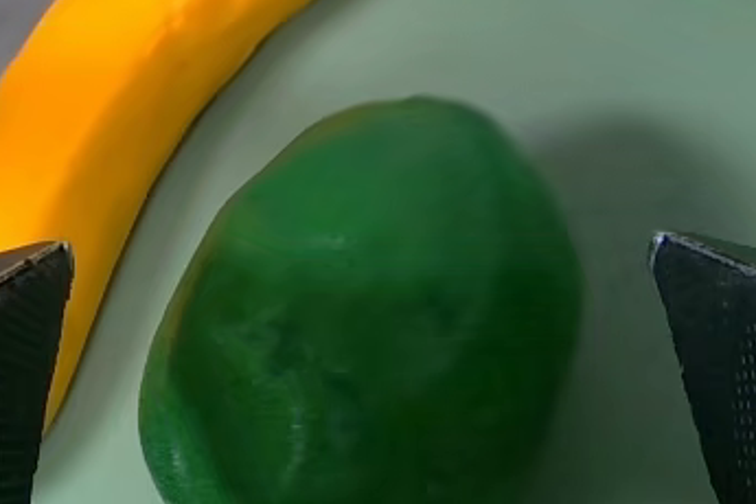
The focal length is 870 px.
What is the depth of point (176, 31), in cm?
17.3
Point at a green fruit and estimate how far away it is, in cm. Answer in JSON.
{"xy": [362, 349], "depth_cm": 9.9}
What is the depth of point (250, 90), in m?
0.183
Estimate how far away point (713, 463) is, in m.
0.087
